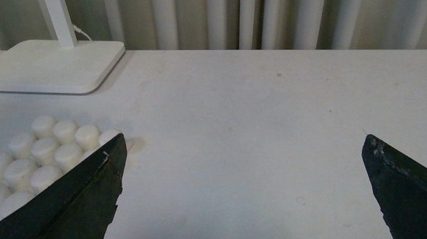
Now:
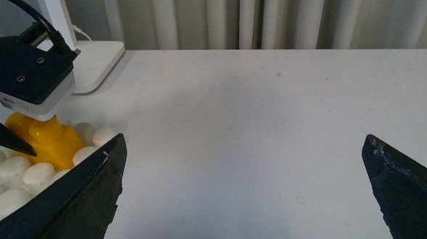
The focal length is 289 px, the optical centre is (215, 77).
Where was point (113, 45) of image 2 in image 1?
[114, 45]
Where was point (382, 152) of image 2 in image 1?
on the gripper
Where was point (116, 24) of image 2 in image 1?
[117, 24]
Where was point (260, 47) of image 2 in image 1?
[261, 47]
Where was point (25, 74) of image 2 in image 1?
moved
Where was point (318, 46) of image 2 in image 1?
[318, 47]
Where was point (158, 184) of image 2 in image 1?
[159, 184]
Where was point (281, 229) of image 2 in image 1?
[282, 229]
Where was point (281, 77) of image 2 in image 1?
[282, 78]
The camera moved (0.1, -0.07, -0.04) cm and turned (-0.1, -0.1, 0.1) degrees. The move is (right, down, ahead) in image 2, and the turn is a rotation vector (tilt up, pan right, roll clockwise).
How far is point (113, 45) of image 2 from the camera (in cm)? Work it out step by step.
Same point in image 1: (114, 45)
Lens distortion: small
With the camera's turn undone = (114, 45) rotated by (0.1, 0.1, -0.1) degrees = (114, 45)
Shift in x = 114 − 113 = 1 px, too small to triangulate
Depth by eye ≈ 55.7 cm
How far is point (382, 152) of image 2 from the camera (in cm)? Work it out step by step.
Same point in image 1: it moves with the camera, so can't triangulate
Depth by eye ≈ 8.9 cm
